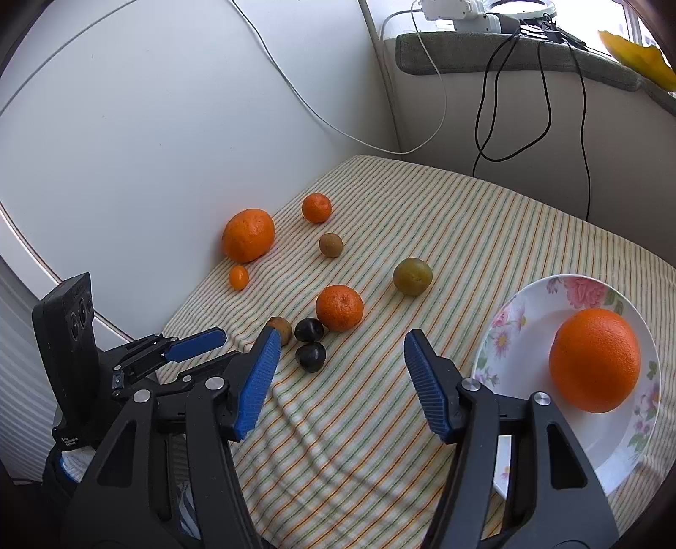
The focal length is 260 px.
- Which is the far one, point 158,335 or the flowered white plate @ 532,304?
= point 158,335
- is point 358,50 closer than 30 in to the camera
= yes
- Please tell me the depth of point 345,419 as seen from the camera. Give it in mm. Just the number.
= 163
